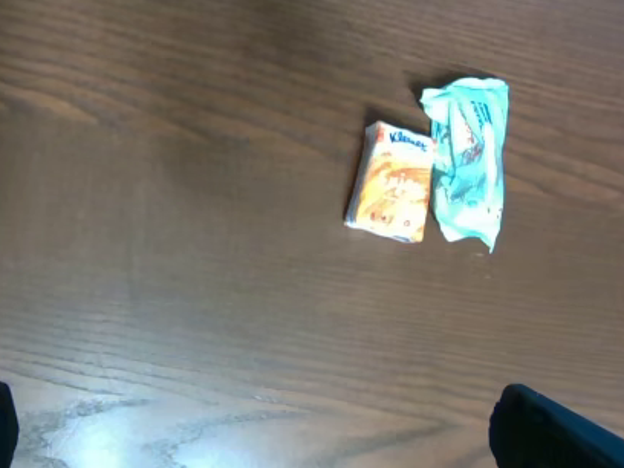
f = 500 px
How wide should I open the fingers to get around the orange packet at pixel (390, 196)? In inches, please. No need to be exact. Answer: 2 in
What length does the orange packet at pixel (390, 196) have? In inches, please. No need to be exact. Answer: 3 in
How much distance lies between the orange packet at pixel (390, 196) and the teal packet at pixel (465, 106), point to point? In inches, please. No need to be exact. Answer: 3 in
